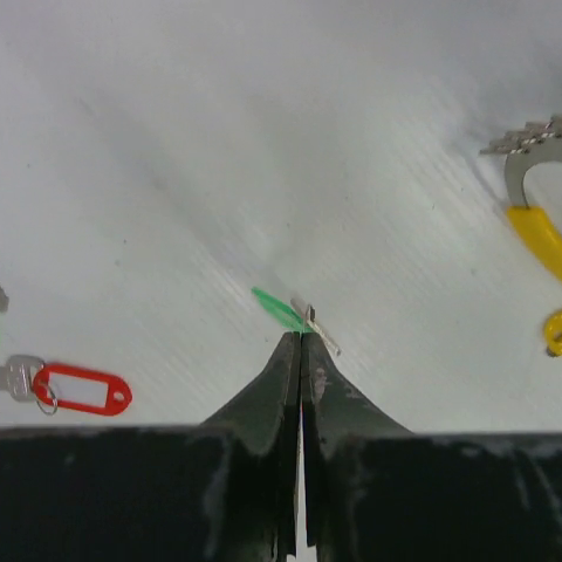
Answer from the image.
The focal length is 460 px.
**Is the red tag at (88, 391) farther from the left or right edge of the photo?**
Right

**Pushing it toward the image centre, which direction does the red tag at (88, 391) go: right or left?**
Right

